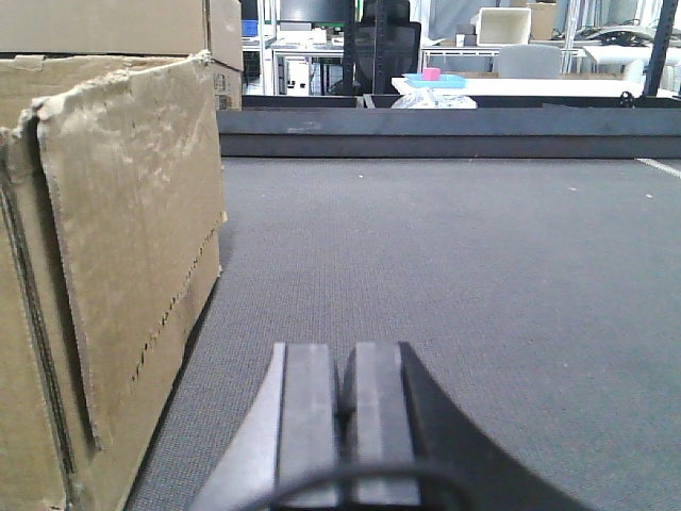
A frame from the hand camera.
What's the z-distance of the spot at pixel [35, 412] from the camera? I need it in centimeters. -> Approximately 20.3 cm.
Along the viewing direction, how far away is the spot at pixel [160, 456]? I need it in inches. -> It's roughly 11.7 in from the lens.
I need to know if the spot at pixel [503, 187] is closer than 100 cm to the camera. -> Yes.
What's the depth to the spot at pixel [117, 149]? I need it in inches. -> 9.5 in, roughly.
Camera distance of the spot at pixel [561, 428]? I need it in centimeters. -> Maybe 31.9 cm.
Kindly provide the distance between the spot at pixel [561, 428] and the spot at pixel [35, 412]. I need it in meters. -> It's about 0.280 m.
